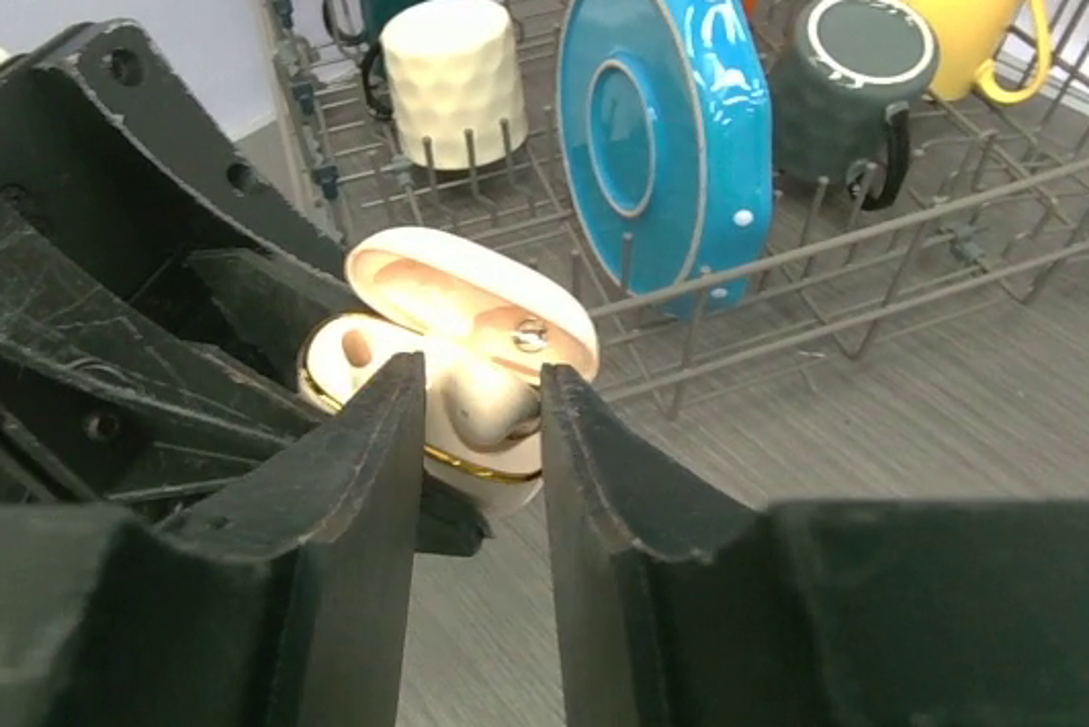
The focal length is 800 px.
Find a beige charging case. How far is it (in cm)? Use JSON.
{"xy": [451, 297], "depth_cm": 15.7}
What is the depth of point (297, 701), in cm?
6.2
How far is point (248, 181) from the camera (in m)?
0.177
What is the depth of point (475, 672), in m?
0.380
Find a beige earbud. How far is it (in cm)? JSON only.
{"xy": [492, 408], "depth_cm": 14.6}
